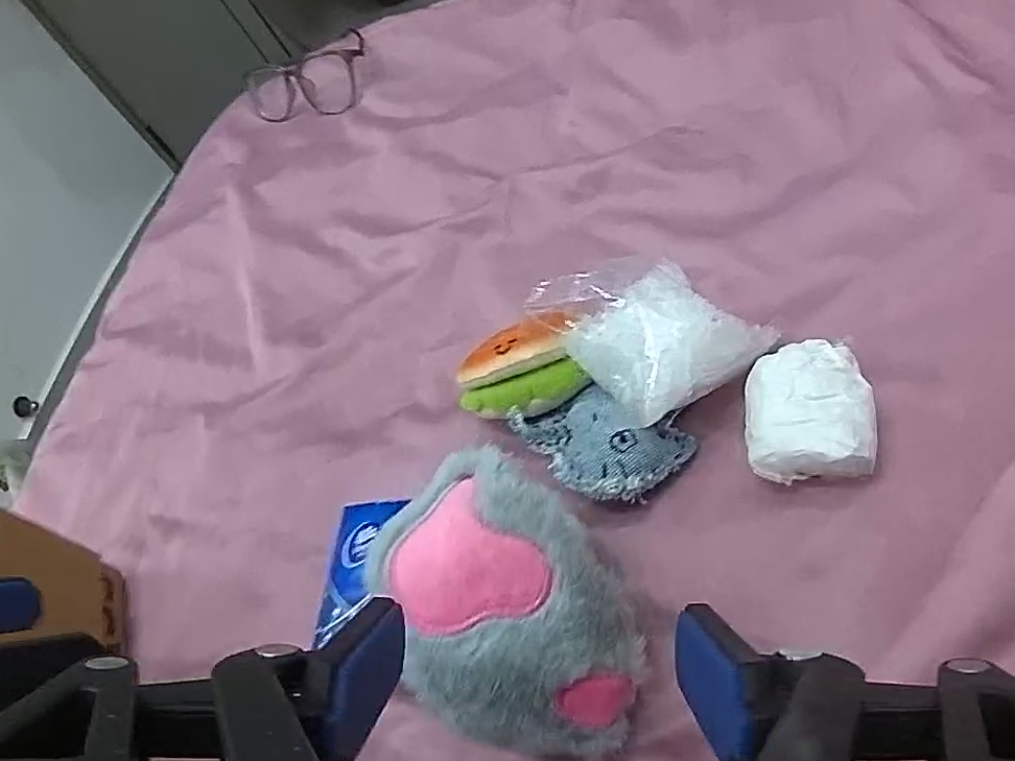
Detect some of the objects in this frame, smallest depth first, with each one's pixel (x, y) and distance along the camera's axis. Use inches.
gray plush toy: [518, 638]; 8.3 in
white wrapped roll: [810, 406]; 9.5 in
clear plastic bag: [639, 330]; 10.6 in
blue denim plush toy: [593, 448]; 11.1 in
hamburger plush toy: [524, 370]; 11.7 in
blue packet: [345, 592]; 11.8 in
eyeglasses: [326, 78]; 22.0 in

